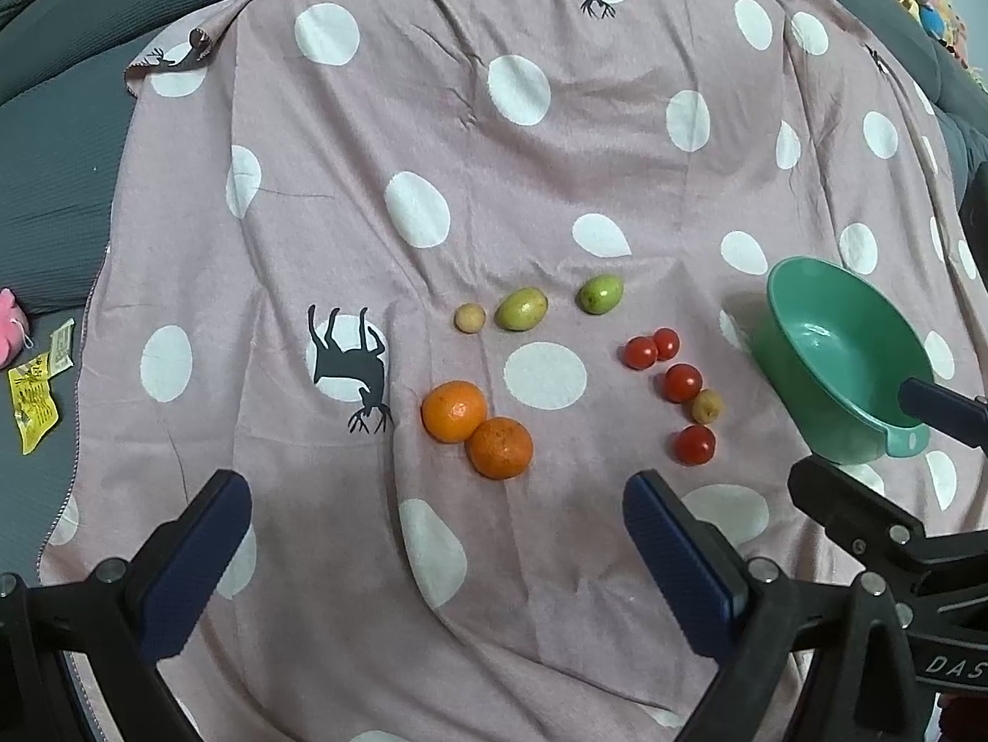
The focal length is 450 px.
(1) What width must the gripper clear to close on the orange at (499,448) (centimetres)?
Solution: It measures about 4.3 centimetres.
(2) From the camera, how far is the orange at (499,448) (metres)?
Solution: It's about 0.280 metres away.
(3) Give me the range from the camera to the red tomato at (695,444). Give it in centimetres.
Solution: 27.5 centimetres.
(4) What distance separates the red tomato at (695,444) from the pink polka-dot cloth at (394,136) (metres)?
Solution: It's about 0.358 metres.
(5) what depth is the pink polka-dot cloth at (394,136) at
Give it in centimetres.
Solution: Looks like 37.9 centimetres.
